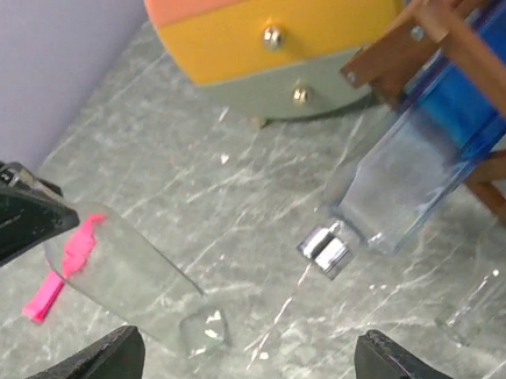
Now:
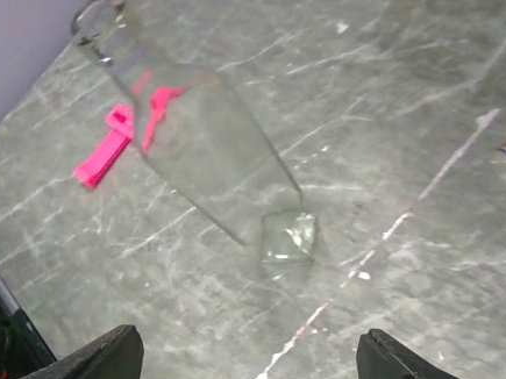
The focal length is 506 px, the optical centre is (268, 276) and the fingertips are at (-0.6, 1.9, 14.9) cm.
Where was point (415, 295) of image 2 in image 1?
[305, 364]
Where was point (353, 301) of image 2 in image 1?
out of view
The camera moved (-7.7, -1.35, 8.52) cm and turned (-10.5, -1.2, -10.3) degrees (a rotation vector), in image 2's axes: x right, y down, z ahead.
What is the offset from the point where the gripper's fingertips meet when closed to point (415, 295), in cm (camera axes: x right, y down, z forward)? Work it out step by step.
Same point in image 1: (305, 364)
Lens distortion: small
With the camera's turn undone = (305, 364) rotated by (10.5, 1.2, 10.3) degrees = (307, 277)
Shift in x = 307 - 415 = -108 px
Pixels from centre = 307 - 268 = 39 px
Depth = (focal length * move right - pixels from centre * move ahead) / shift = (506 * (-7.7) - 39 * 8.52) / (-108) = (-3896.2 - 332.28) / (-108) = -4228.48 / (-108) = 39.2 cm
Right of the camera = (x - centre x) * depth / focal length = (415 - 268) * 39.2 / 506 = 11.4 cm
Down from the camera = (y - centre y) * depth / focal length = (295 - 276) * 39.2 / 506 = 1.5 cm
Offset = (right, down, depth) - fingertips = (11.4, 1.5, 39.2) - (-0.6, 1.9, 14.9) = (12.0, -0.4, 24.3) cm
Is that point where the fingertips would close? no
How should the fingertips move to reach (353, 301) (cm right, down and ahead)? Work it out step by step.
Same point in image 1: out of view, so can't triangulate
Estimated depth ~ 40.6 cm
Right of the camera = (x - centre x) * depth / focal length = (353 - 268) * 40.6 / 506 = 6.8 cm
Down from the camera = (y - centre y) * depth / focal length = (301 - 276) * 40.6 / 506 = 2.0 cm
Offset = (right, down, depth) - fingertips = (6.8, 2.0, 40.6) - (-0.6, 1.9, 14.9) = (7.4, 0.1, 25.7) cm
Is that point where the fingertips would close? no
